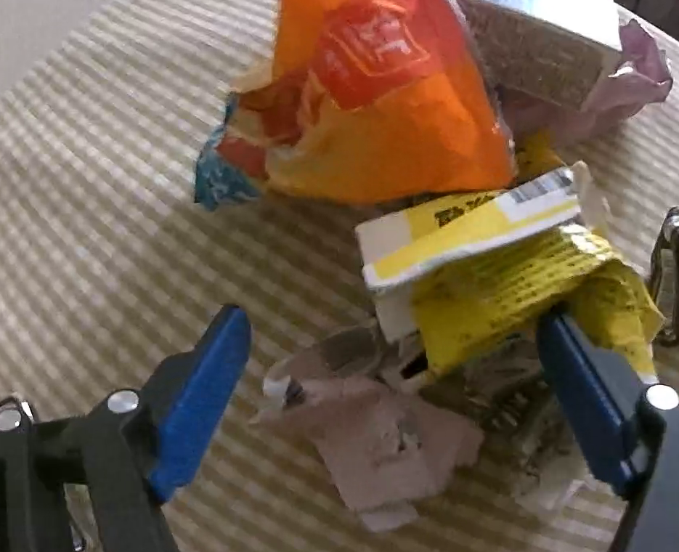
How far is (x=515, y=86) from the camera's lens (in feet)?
0.518

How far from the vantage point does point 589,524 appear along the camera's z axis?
0.147 m

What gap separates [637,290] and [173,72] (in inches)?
9.57

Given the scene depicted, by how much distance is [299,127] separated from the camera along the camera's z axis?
13.7 cm

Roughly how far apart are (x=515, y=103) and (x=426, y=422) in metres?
0.142

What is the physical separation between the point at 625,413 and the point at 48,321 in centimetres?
21.6

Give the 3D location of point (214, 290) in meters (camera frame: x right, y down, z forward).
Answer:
(-0.052, 0.007, 0.183)

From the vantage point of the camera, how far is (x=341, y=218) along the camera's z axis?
193 mm

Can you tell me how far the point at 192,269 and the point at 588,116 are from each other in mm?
196

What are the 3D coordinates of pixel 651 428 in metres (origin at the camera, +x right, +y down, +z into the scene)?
(0.056, 0.032, 0.066)

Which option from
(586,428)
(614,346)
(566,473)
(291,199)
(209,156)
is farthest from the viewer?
(291,199)

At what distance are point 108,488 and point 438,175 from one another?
0.114m

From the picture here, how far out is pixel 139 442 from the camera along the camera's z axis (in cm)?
7.6

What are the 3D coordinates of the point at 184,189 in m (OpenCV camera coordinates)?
(-0.073, -0.038, 0.198)

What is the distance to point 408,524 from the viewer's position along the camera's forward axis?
153mm

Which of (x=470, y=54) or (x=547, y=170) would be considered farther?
(x=547, y=170)

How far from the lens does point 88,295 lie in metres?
0.181

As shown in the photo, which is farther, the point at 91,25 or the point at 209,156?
the point at 91,25

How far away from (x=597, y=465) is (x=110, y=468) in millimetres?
88

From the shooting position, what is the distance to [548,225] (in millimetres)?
107

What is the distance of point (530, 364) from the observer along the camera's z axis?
13.7cm

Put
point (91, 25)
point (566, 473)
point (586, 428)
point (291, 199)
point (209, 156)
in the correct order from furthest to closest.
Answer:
point (91, 25) → point (291, 199) → point (209, 156) → point (566, 473) → point (586, 428)

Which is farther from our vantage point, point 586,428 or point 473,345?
point 473,345
